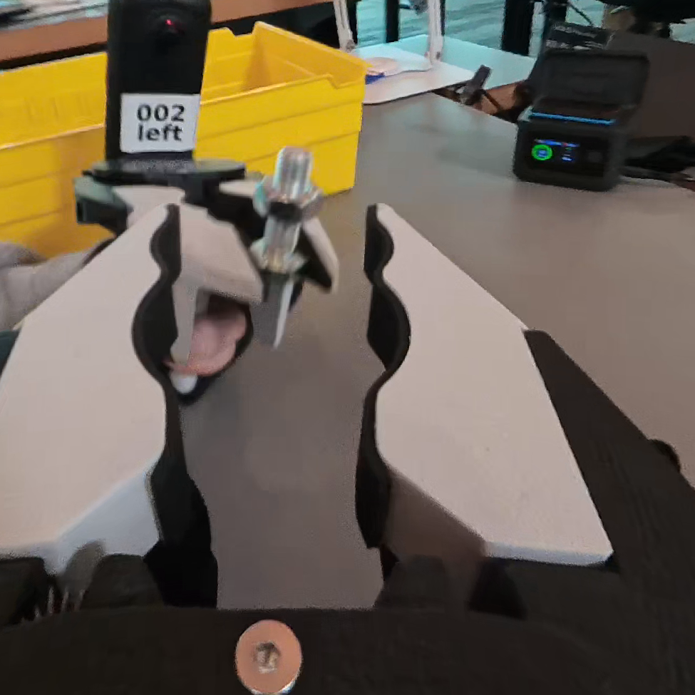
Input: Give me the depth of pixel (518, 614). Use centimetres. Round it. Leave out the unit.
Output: 7
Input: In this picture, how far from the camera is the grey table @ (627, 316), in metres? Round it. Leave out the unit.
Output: 0.34
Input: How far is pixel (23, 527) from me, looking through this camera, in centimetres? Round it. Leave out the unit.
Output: 6
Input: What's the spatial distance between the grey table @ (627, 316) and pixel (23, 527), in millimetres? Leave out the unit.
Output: 336
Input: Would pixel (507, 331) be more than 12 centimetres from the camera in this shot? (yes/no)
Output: No
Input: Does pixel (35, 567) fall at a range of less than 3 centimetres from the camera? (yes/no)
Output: No
